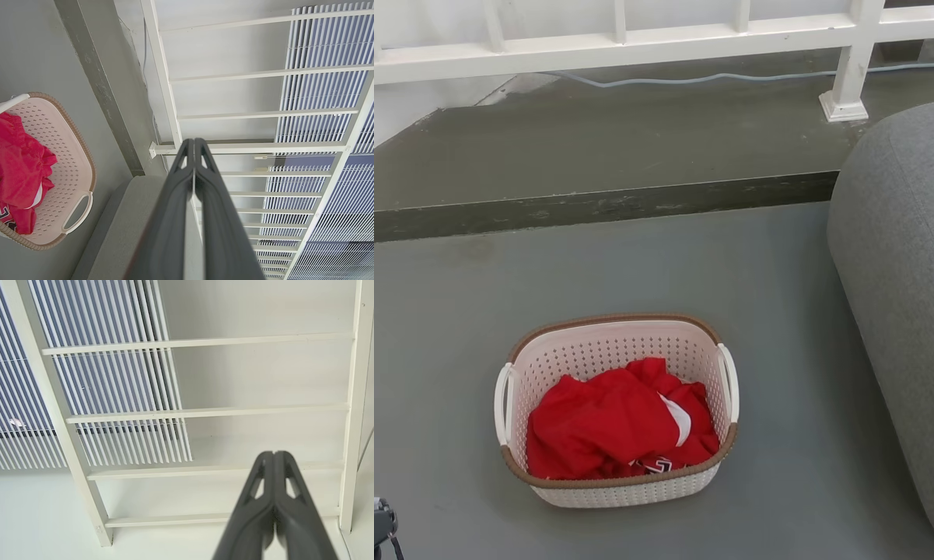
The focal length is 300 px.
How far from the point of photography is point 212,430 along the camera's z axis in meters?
1.158

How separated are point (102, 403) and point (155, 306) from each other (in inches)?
12.99

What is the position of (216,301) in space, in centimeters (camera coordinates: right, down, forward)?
(9.7, -38.4, 98.5)

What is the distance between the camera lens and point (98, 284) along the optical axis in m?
0.870

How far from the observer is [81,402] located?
1.006 meters

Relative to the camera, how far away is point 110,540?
1144 millimetres

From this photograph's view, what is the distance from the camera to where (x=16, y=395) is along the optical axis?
1.222 meters

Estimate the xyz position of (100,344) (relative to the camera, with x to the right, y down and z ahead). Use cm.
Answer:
(-22.0, -20.0, 88.8)

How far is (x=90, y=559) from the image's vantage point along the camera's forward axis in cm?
114.6

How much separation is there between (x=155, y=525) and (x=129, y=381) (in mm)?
519

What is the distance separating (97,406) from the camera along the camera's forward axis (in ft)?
3.277

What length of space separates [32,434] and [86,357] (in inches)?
20.51

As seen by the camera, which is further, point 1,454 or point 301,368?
point 1,454

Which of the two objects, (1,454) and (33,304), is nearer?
(33,304)

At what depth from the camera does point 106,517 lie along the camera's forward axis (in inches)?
44.53

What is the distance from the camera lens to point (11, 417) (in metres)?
1.276

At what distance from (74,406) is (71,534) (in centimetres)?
50.8

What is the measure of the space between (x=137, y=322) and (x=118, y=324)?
0.177ft

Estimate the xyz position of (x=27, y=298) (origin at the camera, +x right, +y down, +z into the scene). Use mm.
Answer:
(-387, -302, 866)

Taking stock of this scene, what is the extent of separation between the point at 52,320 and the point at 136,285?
10.25 inches
